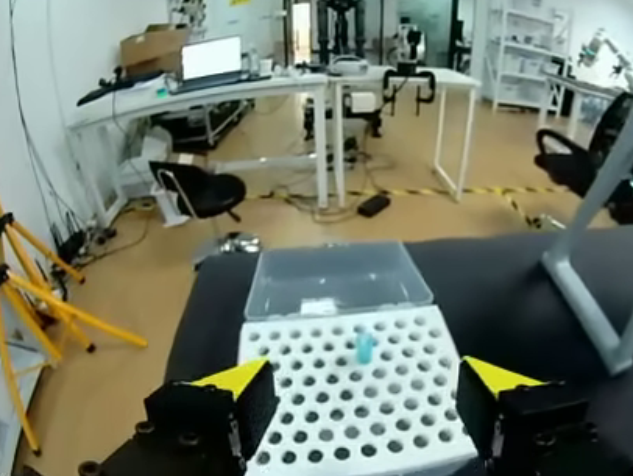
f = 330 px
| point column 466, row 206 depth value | 1833 millimetres. |
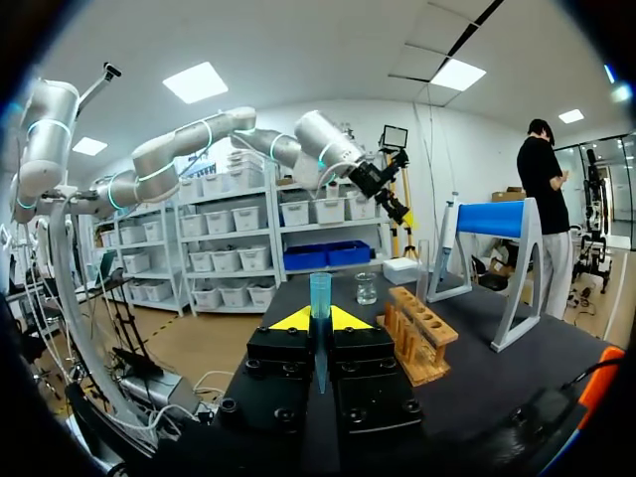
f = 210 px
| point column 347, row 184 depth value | 2096 millimetres. |
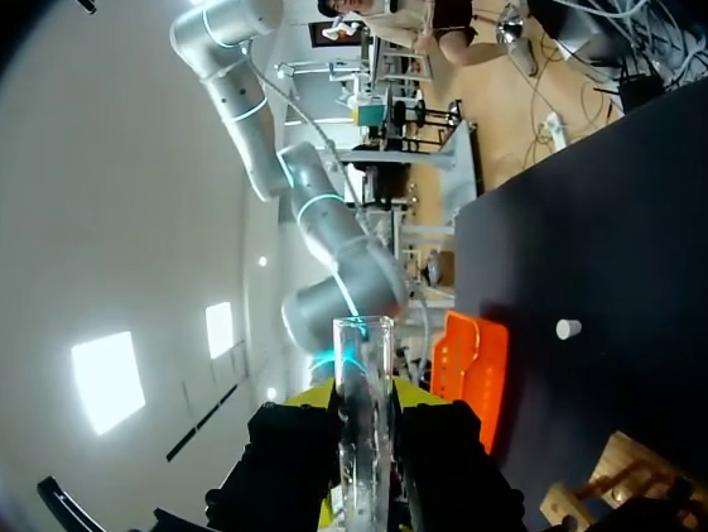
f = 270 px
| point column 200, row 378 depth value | 2331 millimetres. |
